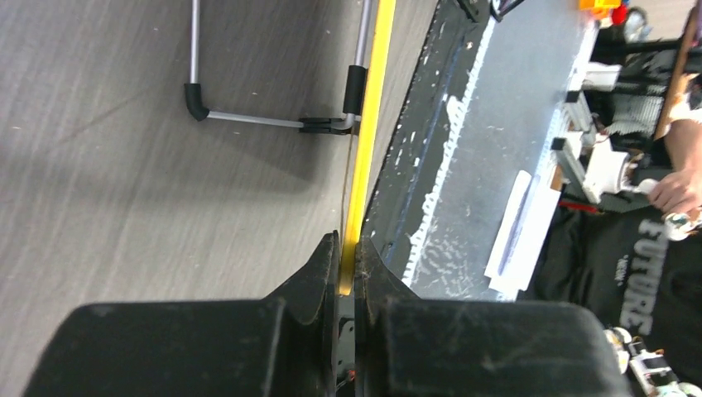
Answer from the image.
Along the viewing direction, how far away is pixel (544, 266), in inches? Estimated at 41.0 inches.
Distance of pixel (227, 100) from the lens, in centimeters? The camera is 27.0 centimeters from pixel (227, 100).
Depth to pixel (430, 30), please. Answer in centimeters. The depth is 42.3 centimeters.
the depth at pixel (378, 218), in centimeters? The camera is 42.2 centimeters from pixel (378, 218).
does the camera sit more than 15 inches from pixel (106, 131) No.
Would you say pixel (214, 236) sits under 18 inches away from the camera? Yes.
